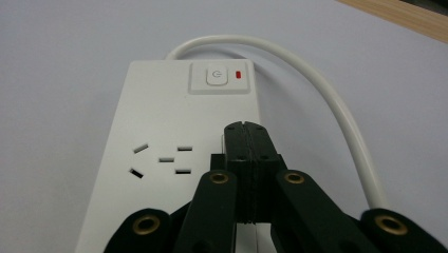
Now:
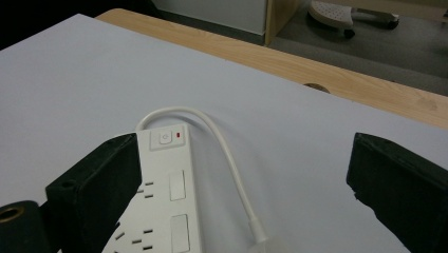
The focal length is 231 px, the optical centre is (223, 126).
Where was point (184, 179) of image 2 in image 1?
hidden
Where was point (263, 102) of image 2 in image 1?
[362, 52]
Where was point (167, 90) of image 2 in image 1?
[215, 16]
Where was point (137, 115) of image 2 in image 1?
[170, 43]
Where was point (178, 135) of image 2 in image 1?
[237, 75]
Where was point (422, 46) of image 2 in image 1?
out of view
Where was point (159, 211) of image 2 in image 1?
hidden
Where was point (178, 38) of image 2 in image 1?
out of view
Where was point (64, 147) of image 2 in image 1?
[58, 72]
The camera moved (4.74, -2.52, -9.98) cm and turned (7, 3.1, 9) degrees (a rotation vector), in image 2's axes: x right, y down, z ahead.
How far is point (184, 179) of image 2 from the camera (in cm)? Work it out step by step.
Same point in image 1: hidden, so can't triangulate
Estimated depth ≈ 21.8 cm
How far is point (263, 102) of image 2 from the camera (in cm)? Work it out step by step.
Same point in image 1: (362, 52)
Lens distortion: small
Corrected for the turn = (362, 52) rotated by (-7, -3.1, -9) degrees = (331, 65)
Disparity in x = 331 − 263 = 68 px
Pixels from centre = 331 − 223 = 108 px
Depth = (focal length × move right − pixels from centre × move ahead) ÷ disparity = (231 × 4.74 − 108 × (-9.98)) ÷ 68 = (1094.94 − (-1077.84)) ÷ 68 = 2172.78 ÷ 68 = 32.0 cm
